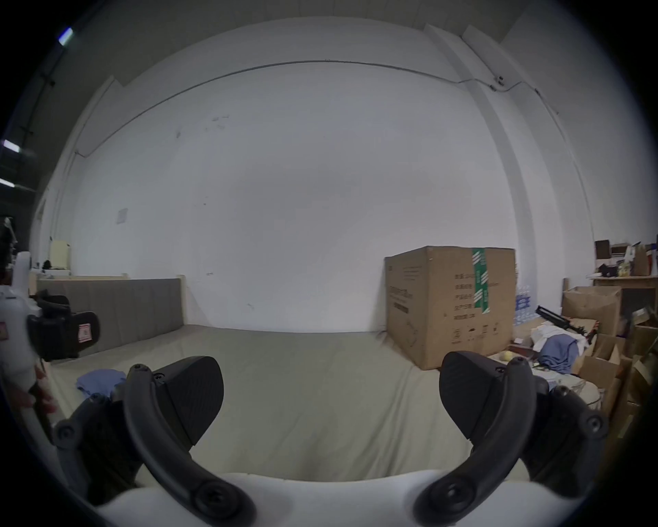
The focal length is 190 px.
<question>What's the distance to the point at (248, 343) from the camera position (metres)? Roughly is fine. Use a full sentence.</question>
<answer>From the viewpoint of this photo, the point at (248, 343) is 1.0 m away.</answer>
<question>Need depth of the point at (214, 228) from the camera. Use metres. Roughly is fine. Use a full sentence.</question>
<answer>Seen from the camera, the point at (214, 228) lies at a depth of 1.3 m.</answer>
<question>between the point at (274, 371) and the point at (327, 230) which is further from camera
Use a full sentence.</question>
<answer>In this photo, of the point at (274, 371) and the point at (327, 230), the more distant one is the point at (327, 230).</answer>
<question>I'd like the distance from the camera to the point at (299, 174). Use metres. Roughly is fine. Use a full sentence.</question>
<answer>The camera's distance to the point at (299, 174) comes out to 1.3 m.</answer>
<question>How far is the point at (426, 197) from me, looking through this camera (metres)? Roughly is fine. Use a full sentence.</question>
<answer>The point at (426, 197) lies at roughly 1.3 m from the camera.</answer>
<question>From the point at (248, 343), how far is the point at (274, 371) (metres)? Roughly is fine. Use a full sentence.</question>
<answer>As the crow flies, the point at (248, 343) to the point at (274, 371) is 0.4 m.</answer>
